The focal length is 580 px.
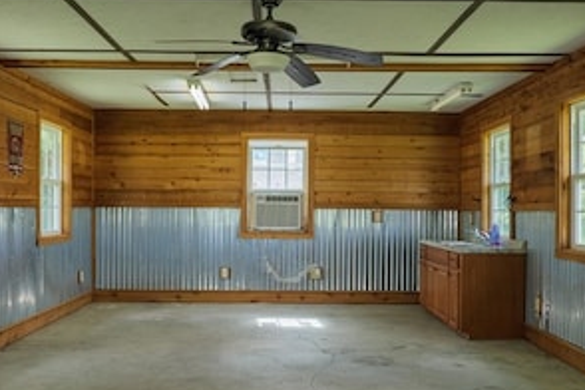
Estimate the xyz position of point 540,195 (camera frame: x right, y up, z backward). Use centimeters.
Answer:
(232, -1, -550)

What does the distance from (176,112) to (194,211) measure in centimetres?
136

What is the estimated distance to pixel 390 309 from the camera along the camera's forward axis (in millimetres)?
7398

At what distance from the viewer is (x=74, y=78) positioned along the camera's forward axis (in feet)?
19.3

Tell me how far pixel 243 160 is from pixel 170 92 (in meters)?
1.61

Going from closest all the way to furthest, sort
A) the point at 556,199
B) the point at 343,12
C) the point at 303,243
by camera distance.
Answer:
the point at 343,12
the point at 556,199
the point at 303,243

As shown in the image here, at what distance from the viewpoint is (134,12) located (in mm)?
3803

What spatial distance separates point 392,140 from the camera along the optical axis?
25.9 ft

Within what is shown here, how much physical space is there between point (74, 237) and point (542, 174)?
17.5ft

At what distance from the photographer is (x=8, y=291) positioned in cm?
538

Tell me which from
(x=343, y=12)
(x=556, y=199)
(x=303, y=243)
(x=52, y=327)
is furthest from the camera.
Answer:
(x=303, y=243)

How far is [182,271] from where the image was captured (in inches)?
307

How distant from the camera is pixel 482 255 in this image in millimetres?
5816

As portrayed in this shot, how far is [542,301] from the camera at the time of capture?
17.8ft

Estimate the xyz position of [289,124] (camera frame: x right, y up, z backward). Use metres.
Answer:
(-0.04, 0.94, -7.83)

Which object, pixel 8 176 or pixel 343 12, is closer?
pixel 343 12

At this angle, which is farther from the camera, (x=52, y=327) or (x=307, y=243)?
(x=307, y=243)

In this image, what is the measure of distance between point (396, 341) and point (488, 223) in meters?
2.13

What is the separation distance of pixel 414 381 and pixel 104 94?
465cm

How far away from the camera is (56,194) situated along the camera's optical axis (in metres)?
6.86

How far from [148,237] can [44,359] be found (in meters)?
3.10

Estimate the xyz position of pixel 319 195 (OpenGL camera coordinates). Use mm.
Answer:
(359, -21, -7860)

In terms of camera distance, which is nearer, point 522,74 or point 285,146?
point 522,74
